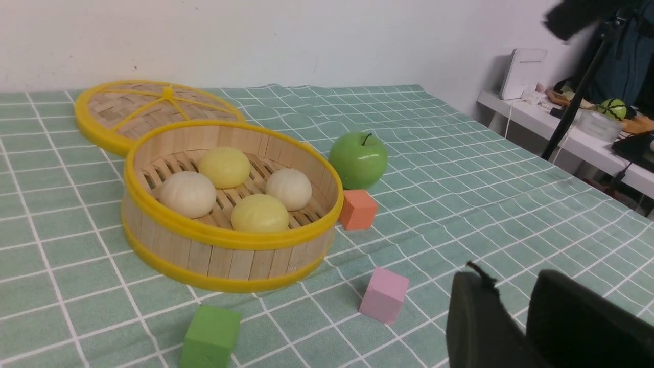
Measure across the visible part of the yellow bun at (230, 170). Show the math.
Actual size ≈ 5.1 cm
Edge pixels: (208, 151), (243, 182)
Size in the image = √((243 - 208)² + (182 - 151)²) = 47 px
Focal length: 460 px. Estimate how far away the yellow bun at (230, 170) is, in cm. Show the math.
Depth = focal length × actual size / size in the image = 460 × 5.1 / 47 = 49.9 cm
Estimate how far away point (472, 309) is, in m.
0.096
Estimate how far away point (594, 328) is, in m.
0.091
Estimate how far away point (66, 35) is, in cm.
63.3
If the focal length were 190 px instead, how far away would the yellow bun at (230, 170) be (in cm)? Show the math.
Depth = focal length × actual size / size in the image = 190 × 5.1 / 47 = 20.6 cm
